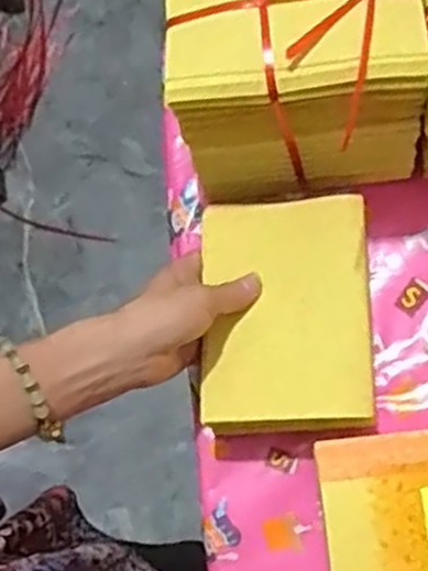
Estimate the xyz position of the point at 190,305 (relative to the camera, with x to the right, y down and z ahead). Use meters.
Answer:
(-0.014, 0.013, 0.537)

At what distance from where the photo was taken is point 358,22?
510 millimetres

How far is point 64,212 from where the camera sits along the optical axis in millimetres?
1501

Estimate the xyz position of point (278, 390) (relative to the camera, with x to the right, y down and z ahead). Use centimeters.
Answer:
(4.4, 7.1, 55.9)

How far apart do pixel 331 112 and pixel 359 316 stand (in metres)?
0.136

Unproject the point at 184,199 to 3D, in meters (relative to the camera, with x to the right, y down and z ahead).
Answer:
(-0.022, -0.066, 0.659)

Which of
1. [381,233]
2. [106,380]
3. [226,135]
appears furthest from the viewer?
[381,233]

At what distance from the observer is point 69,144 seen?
1.534 m

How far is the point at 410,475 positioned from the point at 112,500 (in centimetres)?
92.9

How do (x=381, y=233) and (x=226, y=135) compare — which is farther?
(x=381, y=233)

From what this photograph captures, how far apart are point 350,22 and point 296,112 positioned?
0.211 ft

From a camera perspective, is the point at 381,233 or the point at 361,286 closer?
the point at 361,286

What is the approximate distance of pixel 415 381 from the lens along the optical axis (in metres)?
0.599

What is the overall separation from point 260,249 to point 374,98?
13.0 cm

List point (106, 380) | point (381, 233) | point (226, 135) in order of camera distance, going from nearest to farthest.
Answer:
point (106, 380), point (226, 135), point (381, 233)

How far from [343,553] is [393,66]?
0.983 feet

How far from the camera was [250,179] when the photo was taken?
62.0 centimetres

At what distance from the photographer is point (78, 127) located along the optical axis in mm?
1533

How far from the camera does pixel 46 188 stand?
1520 mm

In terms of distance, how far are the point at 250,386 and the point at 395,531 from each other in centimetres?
13.9

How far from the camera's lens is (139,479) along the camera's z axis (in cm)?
136.7

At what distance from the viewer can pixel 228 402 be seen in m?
0.559
